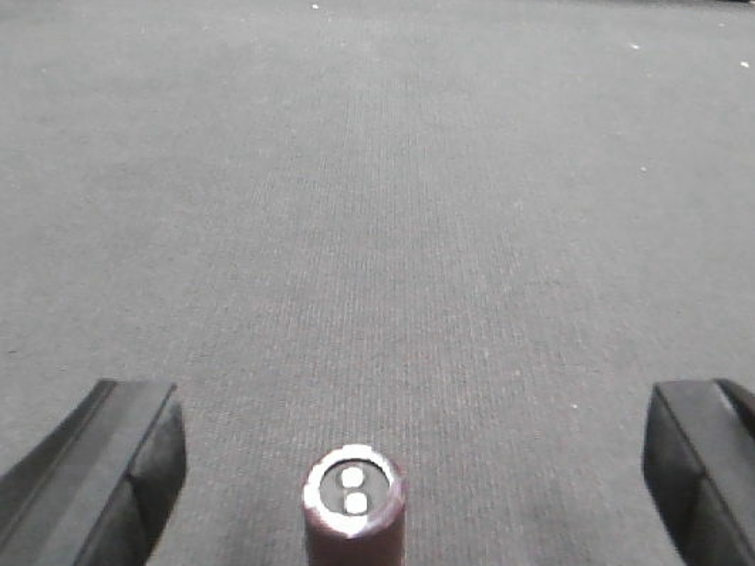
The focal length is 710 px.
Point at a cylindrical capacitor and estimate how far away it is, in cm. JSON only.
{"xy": [354, 491], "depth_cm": 14.6}
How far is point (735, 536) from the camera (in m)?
0.081
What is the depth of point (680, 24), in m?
0.728
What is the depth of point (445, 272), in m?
0.357
